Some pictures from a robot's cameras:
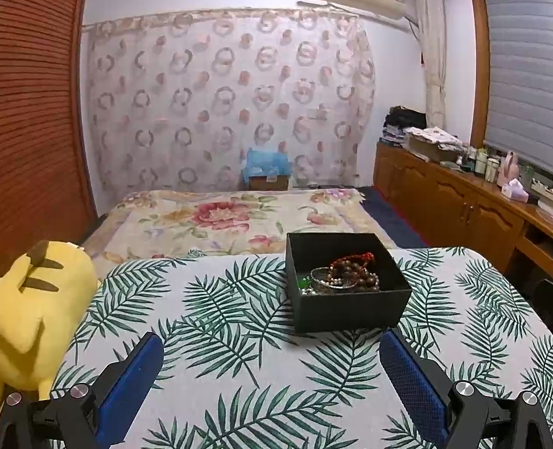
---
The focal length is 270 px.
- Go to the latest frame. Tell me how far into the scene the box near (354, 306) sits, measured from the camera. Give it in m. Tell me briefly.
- 0.260 metres.
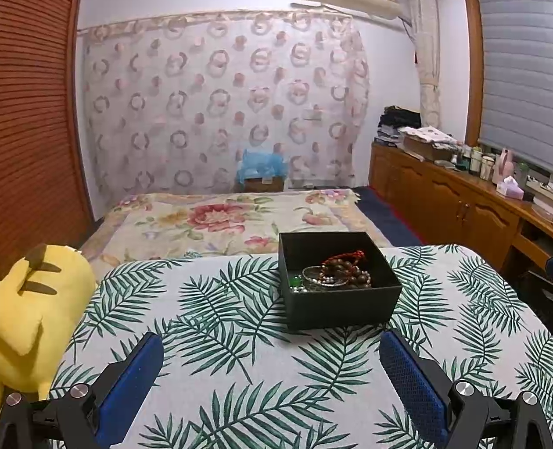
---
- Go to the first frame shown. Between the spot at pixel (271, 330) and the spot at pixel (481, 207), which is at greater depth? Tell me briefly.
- The spot at pixel (481, 207) lies farther out.
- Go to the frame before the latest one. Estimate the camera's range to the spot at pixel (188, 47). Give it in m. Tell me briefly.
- 1.650 metres or so.
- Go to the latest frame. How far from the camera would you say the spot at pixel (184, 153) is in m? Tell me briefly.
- It's about 2.003 metres away.
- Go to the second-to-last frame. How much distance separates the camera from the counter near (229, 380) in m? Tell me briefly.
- 0.219 metres.
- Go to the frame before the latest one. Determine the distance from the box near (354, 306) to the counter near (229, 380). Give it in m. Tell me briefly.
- About 0.146 metres apart.
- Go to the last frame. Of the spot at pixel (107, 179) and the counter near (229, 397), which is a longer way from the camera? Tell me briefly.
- The spot at pixel (107, 179) is further.
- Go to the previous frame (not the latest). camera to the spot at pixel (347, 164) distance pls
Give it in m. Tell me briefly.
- Around 2.236 metres.
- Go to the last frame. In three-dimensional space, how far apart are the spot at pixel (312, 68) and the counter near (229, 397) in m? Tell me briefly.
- Roughly 2.237 metres.
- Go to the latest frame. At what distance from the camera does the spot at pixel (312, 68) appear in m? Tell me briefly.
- It's roughly 1.902 metres from the lens.
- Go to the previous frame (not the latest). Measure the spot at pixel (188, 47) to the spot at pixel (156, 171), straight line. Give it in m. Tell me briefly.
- approx 1.036 metres
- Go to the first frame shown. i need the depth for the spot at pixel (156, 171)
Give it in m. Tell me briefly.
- 2.006 metres.
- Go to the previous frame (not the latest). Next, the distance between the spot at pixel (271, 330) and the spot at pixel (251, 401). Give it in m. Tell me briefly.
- Roughly 0.092 metres in a straight line.
